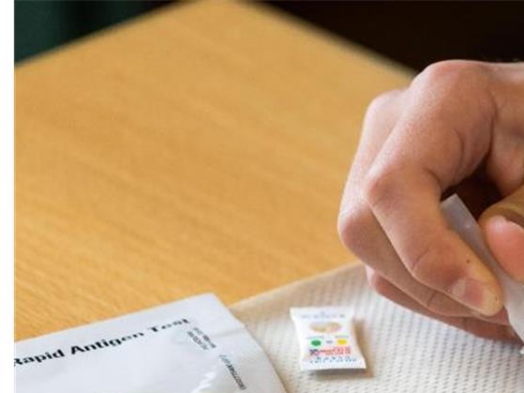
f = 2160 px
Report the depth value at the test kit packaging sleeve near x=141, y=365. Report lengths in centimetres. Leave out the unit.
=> 63.4
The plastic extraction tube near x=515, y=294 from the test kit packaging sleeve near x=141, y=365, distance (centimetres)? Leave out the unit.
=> 11.2
